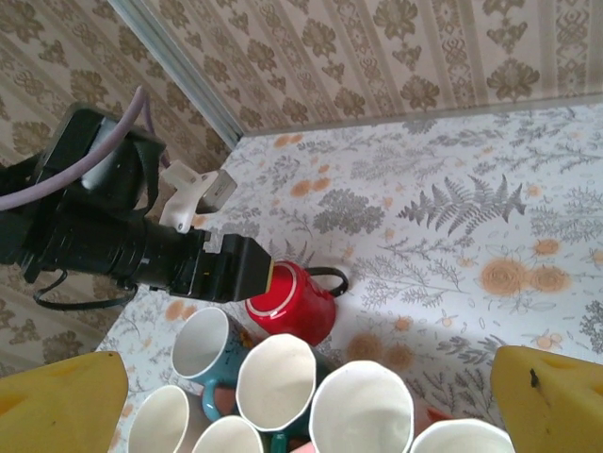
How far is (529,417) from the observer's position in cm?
8.0

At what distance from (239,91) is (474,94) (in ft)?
1.62

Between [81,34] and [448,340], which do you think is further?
[81,34]

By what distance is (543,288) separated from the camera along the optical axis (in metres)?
0.37

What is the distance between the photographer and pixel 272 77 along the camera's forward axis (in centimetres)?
75.0

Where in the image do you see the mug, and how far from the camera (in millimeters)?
[293, 304], 410 millimeters

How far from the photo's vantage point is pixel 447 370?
1.210 feet

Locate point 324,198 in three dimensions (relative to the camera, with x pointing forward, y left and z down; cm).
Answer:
(61.5, -3.4, -4.6)

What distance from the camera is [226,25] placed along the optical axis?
688mm

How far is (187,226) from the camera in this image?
338 millimetres

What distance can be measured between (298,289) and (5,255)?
26.5cm

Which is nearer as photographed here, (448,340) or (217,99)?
(448,340)

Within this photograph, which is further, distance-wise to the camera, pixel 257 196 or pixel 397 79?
pixel 257 196

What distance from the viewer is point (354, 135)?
681 millimetres

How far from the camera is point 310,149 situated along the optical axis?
28.50 inches

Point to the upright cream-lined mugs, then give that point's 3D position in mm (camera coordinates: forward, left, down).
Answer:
(275, 382), at (357, 28, 152)

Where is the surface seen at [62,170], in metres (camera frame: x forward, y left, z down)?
(0.250, 0.166, -0.038)

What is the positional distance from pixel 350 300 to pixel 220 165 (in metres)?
0.60

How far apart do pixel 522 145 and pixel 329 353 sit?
370 millimetres
